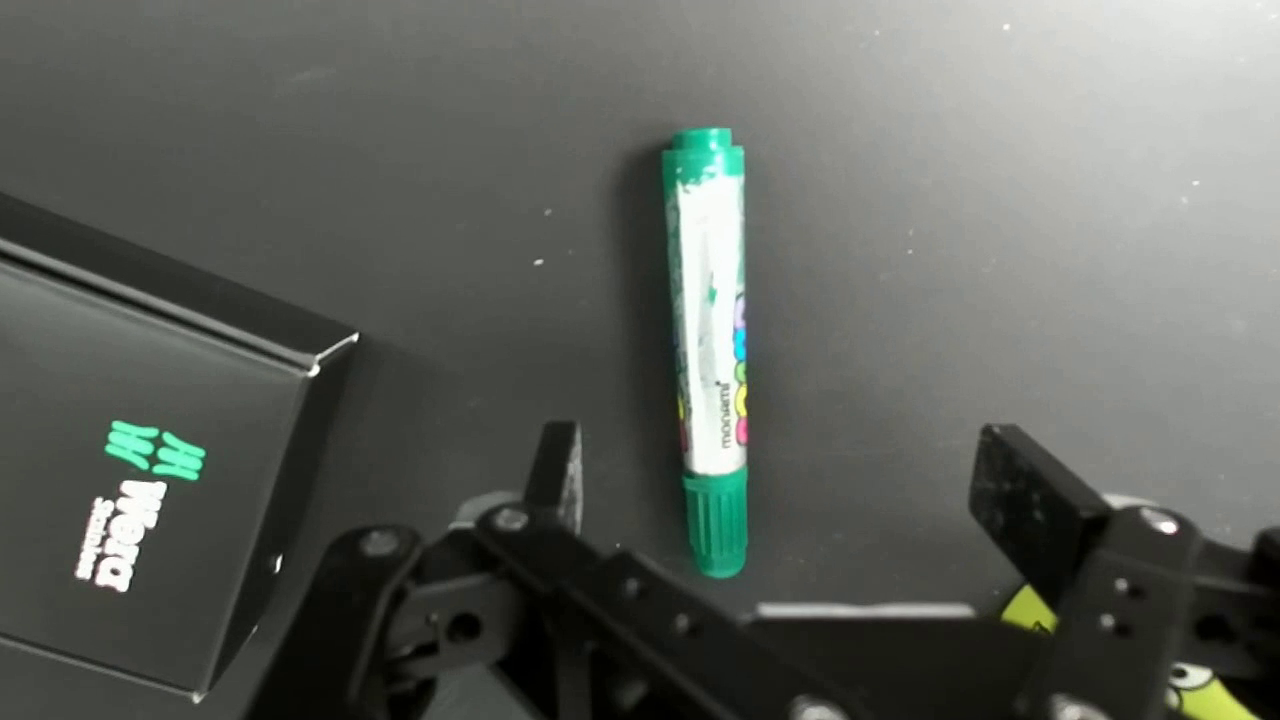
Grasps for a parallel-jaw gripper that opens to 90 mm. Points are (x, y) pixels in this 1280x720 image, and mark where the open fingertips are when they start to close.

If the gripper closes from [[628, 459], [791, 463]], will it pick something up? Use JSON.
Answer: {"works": true}

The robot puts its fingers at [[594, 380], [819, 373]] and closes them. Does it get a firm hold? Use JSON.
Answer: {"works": true}

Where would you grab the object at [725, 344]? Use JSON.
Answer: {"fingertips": [[632, 368], [776, 358]]}

